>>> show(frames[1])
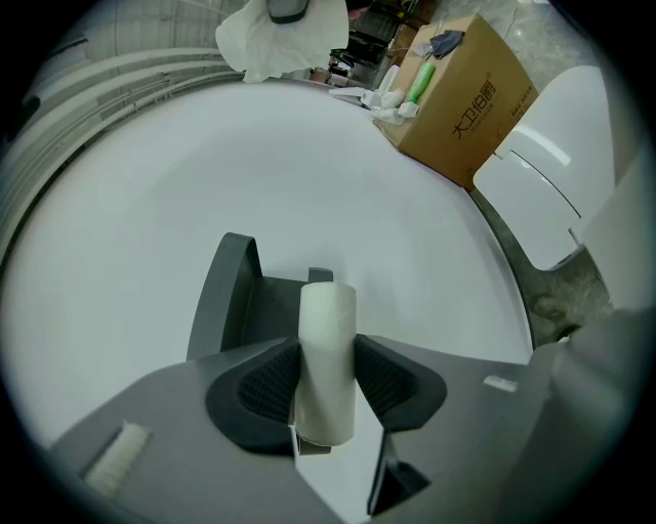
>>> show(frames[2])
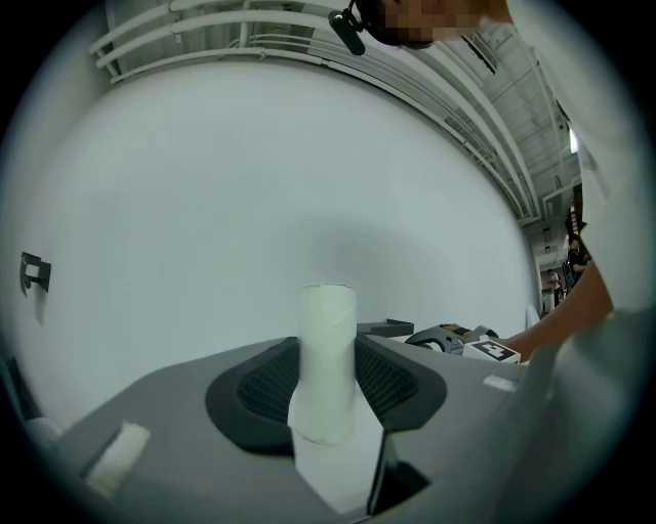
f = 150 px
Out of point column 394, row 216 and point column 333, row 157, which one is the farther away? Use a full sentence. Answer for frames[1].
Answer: Between point column 394, row 216 and point column 333, row 157, the more distant from the lens is point column 333, row 157.
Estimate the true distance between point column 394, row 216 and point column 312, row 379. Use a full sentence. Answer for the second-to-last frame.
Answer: The actual distance between point column 394, row 216 and point column 312, row 379 is close to 33.3 centimetres.
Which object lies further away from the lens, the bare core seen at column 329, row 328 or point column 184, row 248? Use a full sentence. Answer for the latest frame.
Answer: Between the bare core seen at column 329, row 328 and point column 184, row 248, the more distant from the lens is point column 184, row 248.
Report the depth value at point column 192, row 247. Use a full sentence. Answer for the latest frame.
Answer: Point column 192, row 247 is at a depth of 25.2 centimetres.
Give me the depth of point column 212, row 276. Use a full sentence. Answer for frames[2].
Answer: The distance between the camera and point column 212, row 276 comes out to 25.6 centimetres.
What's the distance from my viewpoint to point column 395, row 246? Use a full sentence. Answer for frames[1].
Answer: The depth of point column 395, row 246 is 27.9 centimetres.
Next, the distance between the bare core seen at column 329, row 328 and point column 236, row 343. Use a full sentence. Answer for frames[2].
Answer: As the crow flies, the bare core seen at column 329, row 328 to point column 236, row 343 is 25.1 centimetres.
